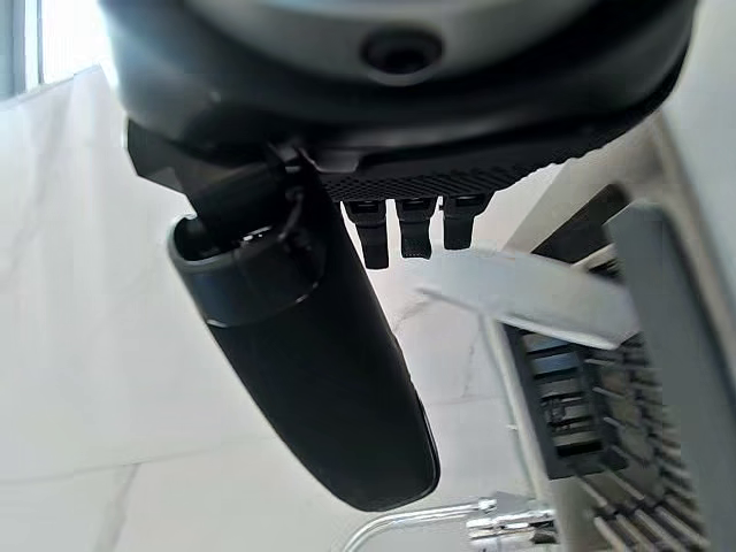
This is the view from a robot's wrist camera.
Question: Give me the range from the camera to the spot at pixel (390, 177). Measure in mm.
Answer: approximately 66 millimetres

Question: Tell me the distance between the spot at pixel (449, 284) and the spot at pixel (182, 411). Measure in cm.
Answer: approximately 57 centimetres

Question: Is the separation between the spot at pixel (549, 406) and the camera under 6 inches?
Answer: no

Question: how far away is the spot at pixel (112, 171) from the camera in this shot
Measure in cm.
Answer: approximately 70 centimetres

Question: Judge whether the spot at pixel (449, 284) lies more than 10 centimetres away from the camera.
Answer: yes

